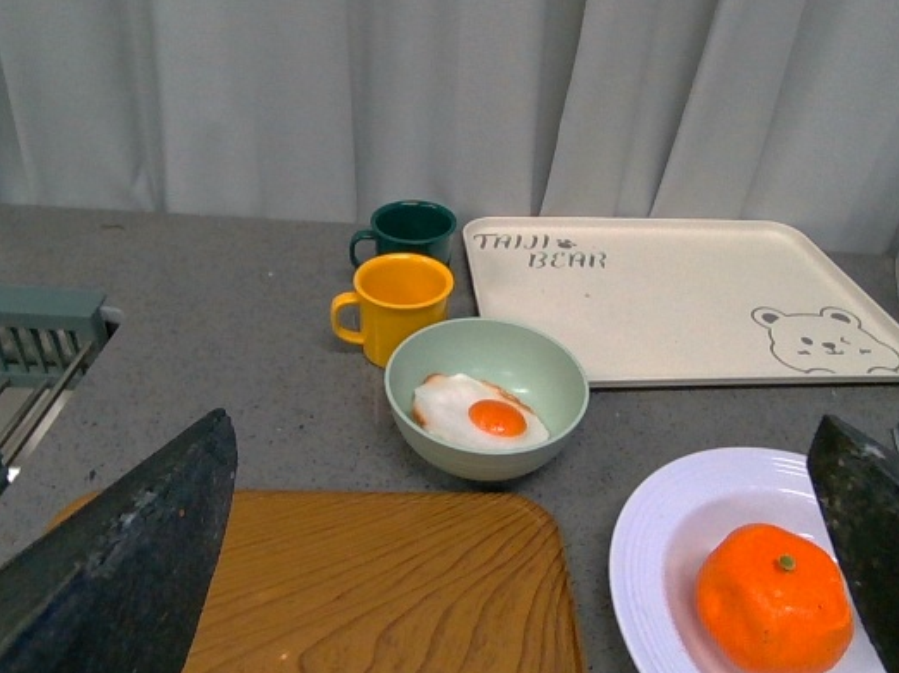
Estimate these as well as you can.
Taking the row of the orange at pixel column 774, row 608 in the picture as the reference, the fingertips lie above it.
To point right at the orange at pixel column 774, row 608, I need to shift 5.7 inches to the right and 8.8 inches down.
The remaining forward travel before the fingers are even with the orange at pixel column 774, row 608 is 5.3 inches.
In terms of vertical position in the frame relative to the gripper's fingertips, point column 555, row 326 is further up.
